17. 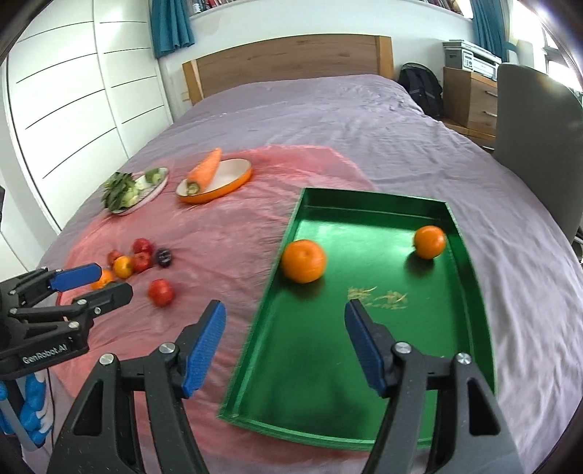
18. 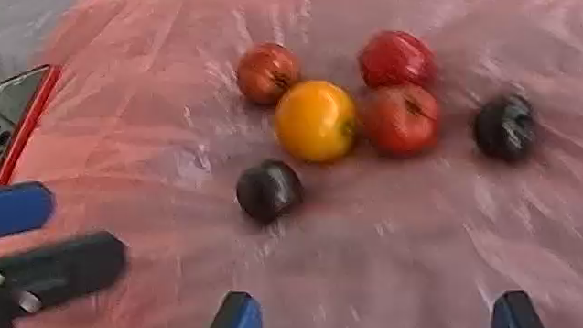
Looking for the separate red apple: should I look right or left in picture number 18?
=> right
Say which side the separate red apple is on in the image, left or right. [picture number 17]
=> left
